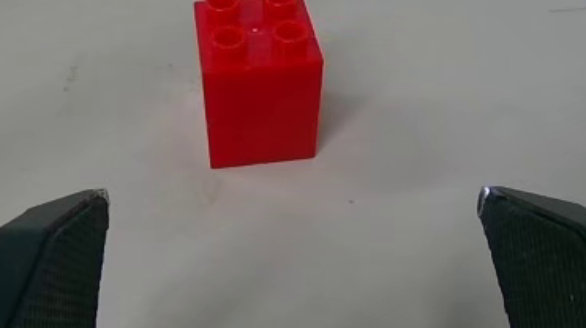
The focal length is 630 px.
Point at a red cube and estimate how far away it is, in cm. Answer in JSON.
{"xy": [259, 76], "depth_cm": 15.4}
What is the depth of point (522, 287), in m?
0.090
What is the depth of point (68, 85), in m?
0.201
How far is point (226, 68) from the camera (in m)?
0.153
